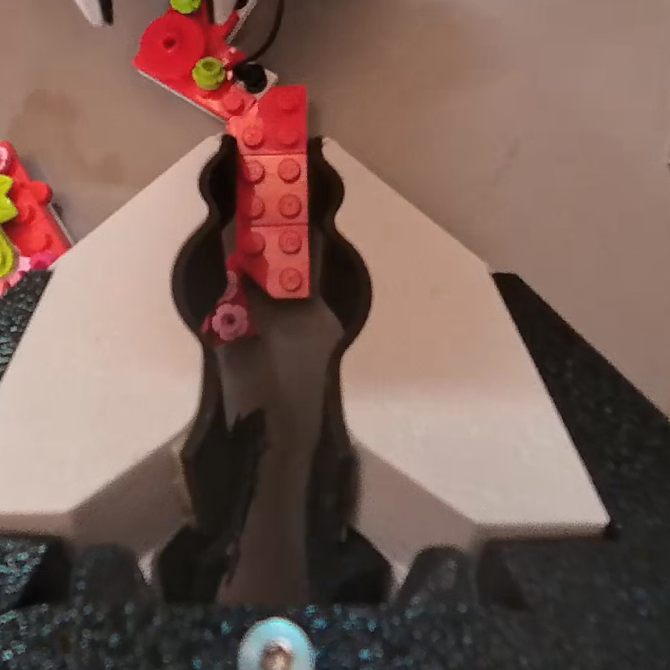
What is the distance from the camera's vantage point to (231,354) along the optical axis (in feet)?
0.495

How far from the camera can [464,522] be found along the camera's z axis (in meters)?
0.070

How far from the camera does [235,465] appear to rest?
151mm

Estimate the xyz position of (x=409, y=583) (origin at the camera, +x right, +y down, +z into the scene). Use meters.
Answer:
(0.006, 0.021, 0.065)

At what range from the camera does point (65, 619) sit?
5.5 cm

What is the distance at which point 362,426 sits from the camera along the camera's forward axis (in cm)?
7.6

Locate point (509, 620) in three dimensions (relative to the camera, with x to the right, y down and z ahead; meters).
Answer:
(0.013, 0.022, 0.060)

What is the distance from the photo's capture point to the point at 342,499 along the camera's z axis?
0.084 m

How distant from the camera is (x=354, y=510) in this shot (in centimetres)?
8.0

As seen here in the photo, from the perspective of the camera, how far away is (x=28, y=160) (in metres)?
0.152

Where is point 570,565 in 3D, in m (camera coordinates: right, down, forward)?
(0.021, 0.020, 0.068)

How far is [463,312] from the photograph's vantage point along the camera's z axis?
0.092 meters
